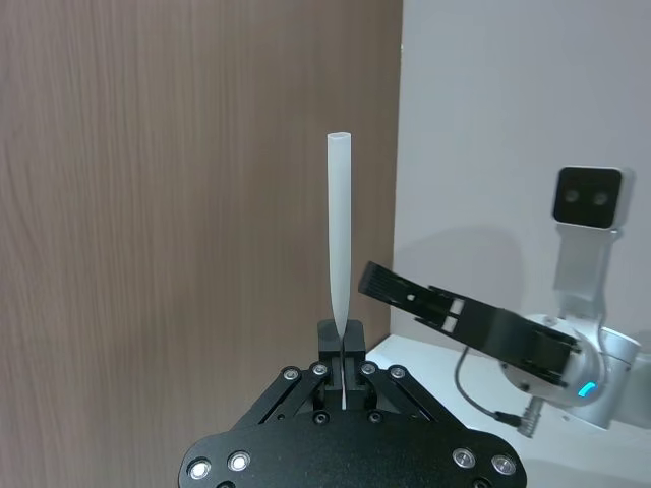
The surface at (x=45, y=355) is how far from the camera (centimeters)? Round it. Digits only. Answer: 31
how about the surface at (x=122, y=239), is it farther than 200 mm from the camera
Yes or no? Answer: Yes
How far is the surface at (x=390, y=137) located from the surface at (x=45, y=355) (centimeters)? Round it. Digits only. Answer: 66
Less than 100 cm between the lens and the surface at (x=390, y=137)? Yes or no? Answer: Yes
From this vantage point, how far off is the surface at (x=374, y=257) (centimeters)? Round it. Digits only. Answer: 79
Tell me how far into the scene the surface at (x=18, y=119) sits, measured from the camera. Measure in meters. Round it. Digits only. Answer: 0.28
